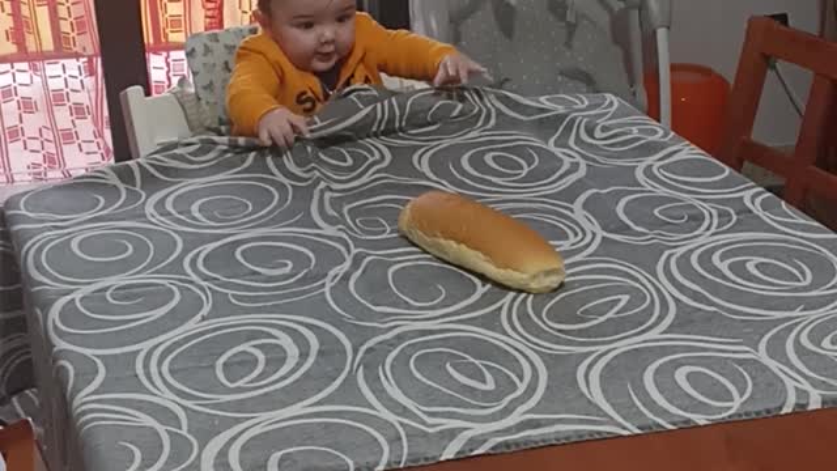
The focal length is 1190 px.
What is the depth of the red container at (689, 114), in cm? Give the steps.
Edges: (704, 65), (704, 150)
Real size ≈ 17.3 cm
Apparent size = 150 − 65 = 85 px
Distance = focal length × real size / apparent size = 1190 × 17.3 / 85 = 242.2 cm
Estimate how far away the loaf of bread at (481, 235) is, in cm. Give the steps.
Edges: (404, 205), (565, 277)
Real size ≈ 18.2 cm
Apparent size = √((565 − 404)² + (277 − 205)²) = 176 px
Distance = focal length × real size / apparent size = 1190 × 18.2 / 176 = 123.1 cm
